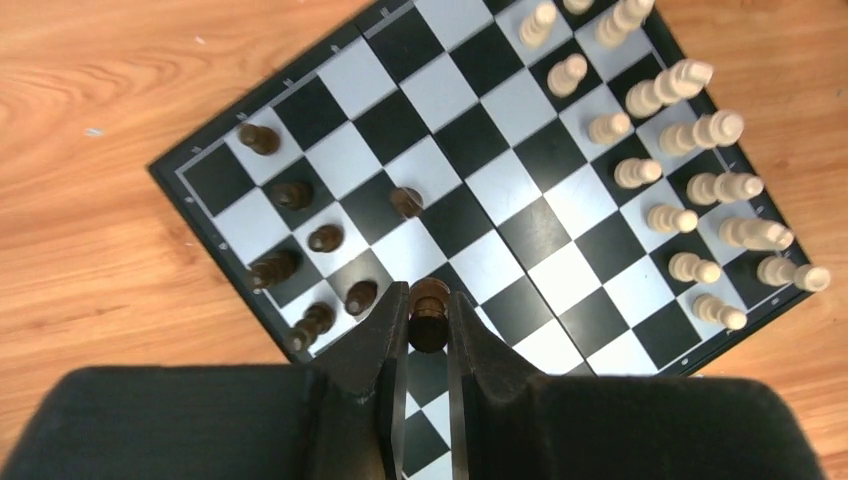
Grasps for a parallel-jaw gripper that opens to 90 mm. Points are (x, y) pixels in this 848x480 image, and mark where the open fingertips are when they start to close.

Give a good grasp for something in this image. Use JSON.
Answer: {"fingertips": [[699, 167], [718, 210]]}

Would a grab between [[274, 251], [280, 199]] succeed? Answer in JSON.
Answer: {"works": false, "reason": "finger_hits_object"}

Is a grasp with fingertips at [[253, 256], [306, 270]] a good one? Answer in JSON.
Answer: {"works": true}

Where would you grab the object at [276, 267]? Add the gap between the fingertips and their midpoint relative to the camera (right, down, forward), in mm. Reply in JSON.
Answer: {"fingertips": [[266, 238], [294, 298]], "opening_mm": 36, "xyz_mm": [-81, 13, 233]}

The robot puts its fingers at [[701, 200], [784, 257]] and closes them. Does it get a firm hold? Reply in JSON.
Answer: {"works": false, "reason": "blocked"}

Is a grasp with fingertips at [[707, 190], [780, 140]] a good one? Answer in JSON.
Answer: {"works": false, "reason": "misses"}

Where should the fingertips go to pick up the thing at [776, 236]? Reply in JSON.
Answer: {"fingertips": [[712, 250], [764, 217]]}

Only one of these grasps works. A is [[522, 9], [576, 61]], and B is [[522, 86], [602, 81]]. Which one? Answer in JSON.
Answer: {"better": "B", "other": "finger_hits_object"}

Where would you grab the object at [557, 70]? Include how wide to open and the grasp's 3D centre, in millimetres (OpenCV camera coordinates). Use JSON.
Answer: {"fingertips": [[521, 80], [602, 77]], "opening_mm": 44, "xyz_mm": [70, -89, 230]}

